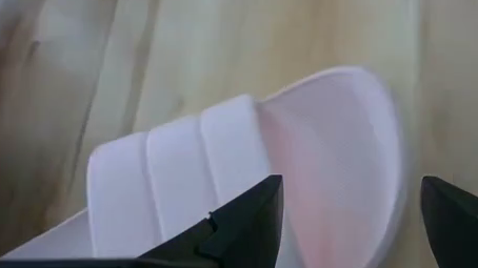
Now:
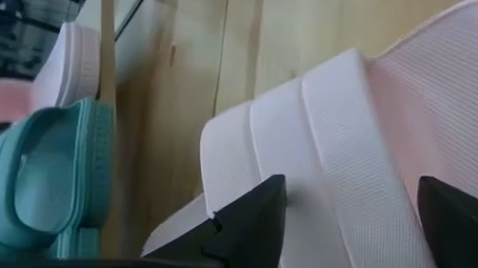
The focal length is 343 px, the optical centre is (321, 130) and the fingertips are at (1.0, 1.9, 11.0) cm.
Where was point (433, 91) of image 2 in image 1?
[307, 136]
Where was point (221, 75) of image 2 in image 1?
[98, 88]
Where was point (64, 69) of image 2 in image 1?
out of view
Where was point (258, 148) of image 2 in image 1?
[155, 179]
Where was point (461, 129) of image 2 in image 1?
[326, 170]
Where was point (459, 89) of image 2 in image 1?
[326, 138]
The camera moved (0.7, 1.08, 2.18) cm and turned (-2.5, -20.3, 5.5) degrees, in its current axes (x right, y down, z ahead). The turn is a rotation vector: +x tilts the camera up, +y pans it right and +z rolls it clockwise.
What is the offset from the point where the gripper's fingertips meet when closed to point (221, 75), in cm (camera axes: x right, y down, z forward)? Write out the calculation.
Match in image 1: (98, 88)
Lens distortion: small, but the point shifts too little to triangulate reliably
Estimated depth ≈ 25.6 cm
Right of the camera = (x - centre x) · depth / focal length = (221 - 321) · 25.6 / 343 = -7.5 cm
Down from the camera = (y - centre y) · depth / focal length = (75 - 130) · 25.6 / 343 = -4.1 cm
From the fingertips = (right, down, depth) - fingertips = (-7.5, -4.1, 25.6) - (1.0, 1.9, 11.0) = (-8.5, -6.0, 14.6) cm
Between the fingers? no
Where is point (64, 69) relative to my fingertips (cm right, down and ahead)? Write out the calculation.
Match in image 1: out of view, so can't triangulate
Estimated depth ≈ 26.1 cm
Right of the camera ≈ -19.9 cm
Down from the camera ≈ -4.7 cm
From the fingertips = (right, down, depth) - fingertips = (-19.9, -4.7, 26.1) - (1.0, 1.9, 11.0) = (-20.9, -6.6, 15.1) cm
Between the fingers? no
